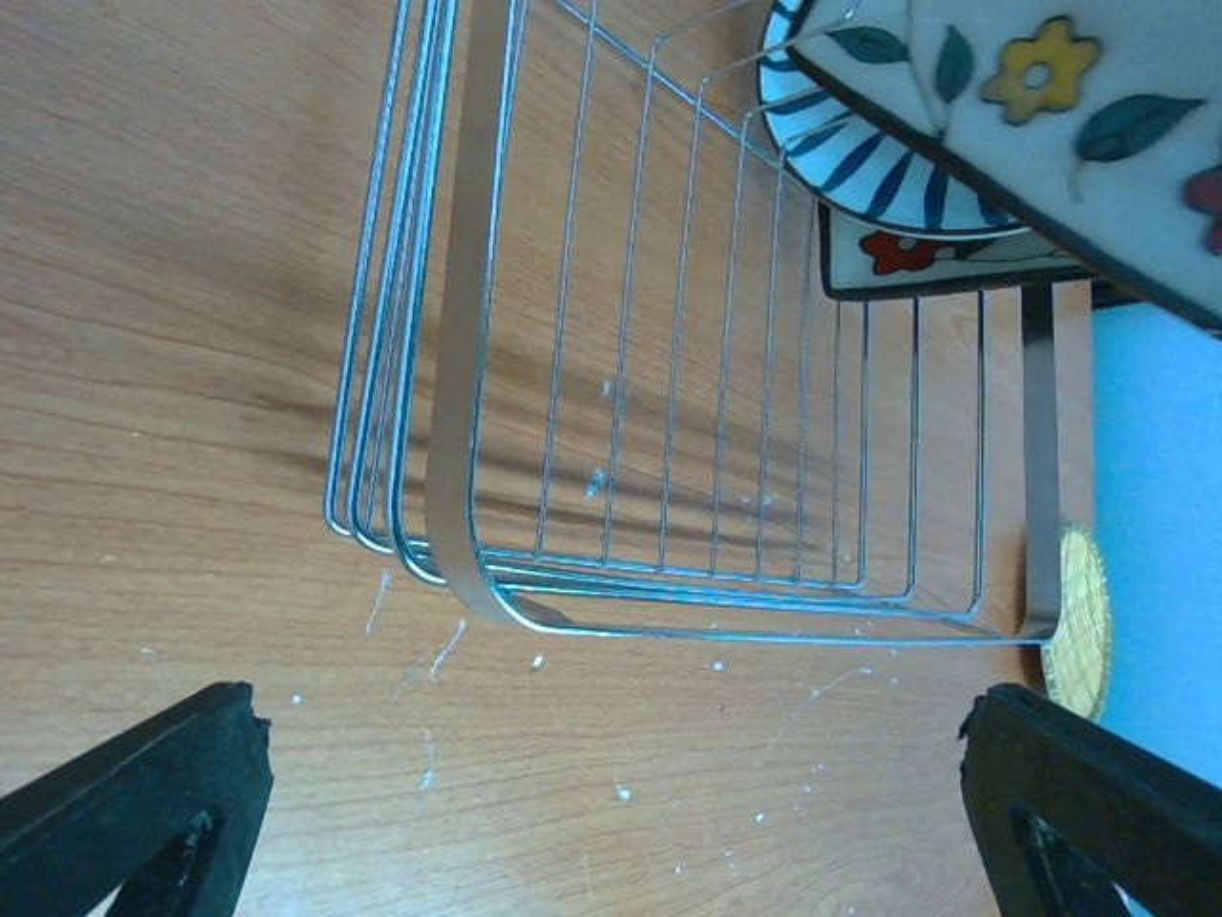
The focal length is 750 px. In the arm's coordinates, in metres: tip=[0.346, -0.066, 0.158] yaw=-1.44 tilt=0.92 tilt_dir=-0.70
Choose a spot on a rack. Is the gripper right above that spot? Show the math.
Rack: at (753, 463)
Where the gripper would land: (236, 644)
Error right in the picture ≈ 0.233 m
Error up in the picture ≈ 0.069 m
Picture right, in the arm's axes = (cos(yaw), sin(yaw)) = (cos(-1.44), sin(-1.44)) = (0.130, -0.991)
Picture up, in the arm's axes = (-sin(yaw), cos(yaw)) = (0.991, 0.130)
Move = error right × picture right + error up × picture up = 0.233 × (0.130, -0.991) + 0.069 × (0.991, 0.130) = (0.099, -0.222) m
New position = tip + move = (0.346, -0.066) + (0.099, -0.222) = (0.445, -0.288) m
Length of the move = √(0.099² + (-0.222)²) = 0.243 m
Lined up (within 0.02 m)? 0.243 ≥ 0.02, so no
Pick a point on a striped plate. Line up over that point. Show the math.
Striped plate: at (846, 161)
Where the gripper would land: (236, 644)
Error right in the picture ≈ 0.229 m
Error up in the picture ≈ 0.201 m
Picture right, in the arm's axes = (cos(yaw), sin(yaw)) = (cos(-1.44), sin(-1.44)) = (0.130, -0.991)
Picture up, in the arm's axes = (-sin(yaw), cos(yaw)) = (0.991, 0.130)
Move = error right × picture right + error up × picture up = 0.229 × (0.130, -0.991) + 0.201 × (0.991, 0.130) = (0.229, -0.201) m
New position = tip + move = (0.346, -0.066) + (0.229, -0.201) = (0.575, -0.267) m
Length of the move = √(0.229² + (-0.201)²) = 0.305 m
Lined up before the move (within 0.02 m)? 0.305 ≥ 0.02, so no
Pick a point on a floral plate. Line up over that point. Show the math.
Floral plate: at (1075, 109)
Where the gripper would land: (236, 644)
Error right in the picture ≈ 0.208 m
Error up in the picture ≈ 0.173 m
Picture right, in the arm's axes = (cos(yaw), sin(yaw)) = (cos(-1.44), sin(-1.44)) = (0.130, -0.991)
Picture up, in the arm's axes = (-sin(yaw), cos(yaw)) = (0.991, 0.130)
Move = error right × picture right + error up × picture up = 0.208 × (0.130, -0.991) + 0.173 × (0.991, 0.130) = (0.198, -0.184) m
New position = tip + move = (0.346, -0.066) + (0.198, -0.184) = (0.544, -0.250) m
Length of the move = √(0.198² + (-0.184)²) = 0.270 m
Lined up before the move (within 0.02 m)? 0.270 ≥ 0.02, so no
